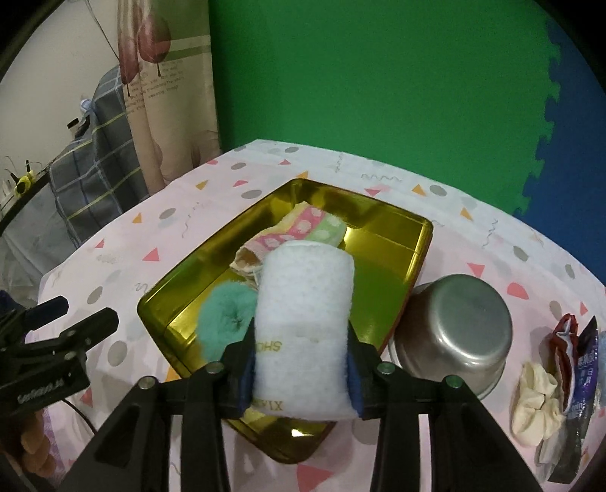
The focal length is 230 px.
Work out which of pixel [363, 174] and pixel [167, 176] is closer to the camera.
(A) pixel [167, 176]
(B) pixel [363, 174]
(B)
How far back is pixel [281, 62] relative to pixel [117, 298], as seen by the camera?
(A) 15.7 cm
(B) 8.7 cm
(A)
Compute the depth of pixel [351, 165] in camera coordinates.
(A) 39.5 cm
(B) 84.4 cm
(A)
